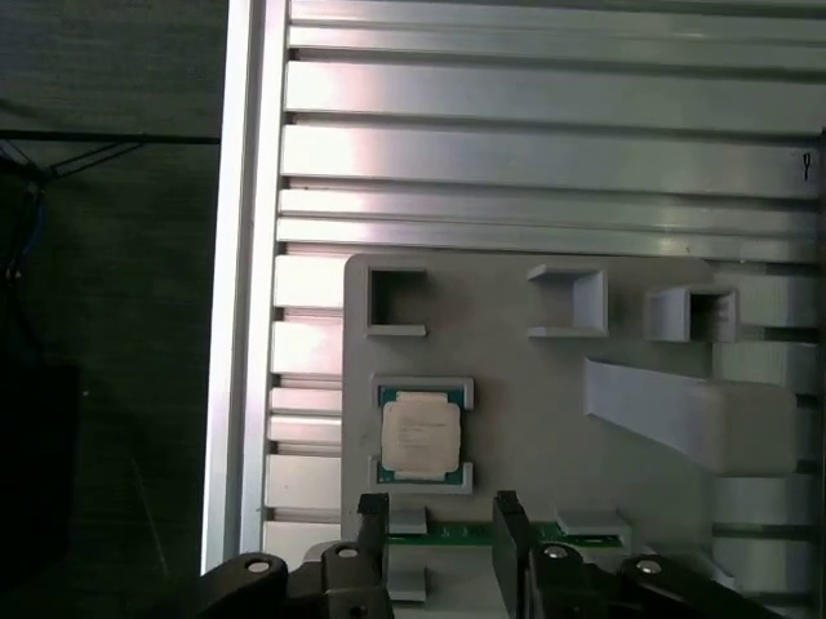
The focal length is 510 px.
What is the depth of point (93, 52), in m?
1.188
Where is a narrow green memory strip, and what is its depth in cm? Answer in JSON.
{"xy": [443, 534], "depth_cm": 28.0}
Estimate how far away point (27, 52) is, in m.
1.189
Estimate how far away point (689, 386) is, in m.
0.178
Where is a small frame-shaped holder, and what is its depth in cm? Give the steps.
Location: (698, 312)
Opposite edges: (647, 312), (738, 312)
Apparent size = 738 − 647 = 91 px
Physical size ≈ 4.6 cm
Distance from the camera = focal length × physical size ÷ apparent size = 510 × 4.6 ÷ 91 = 25.8 cm
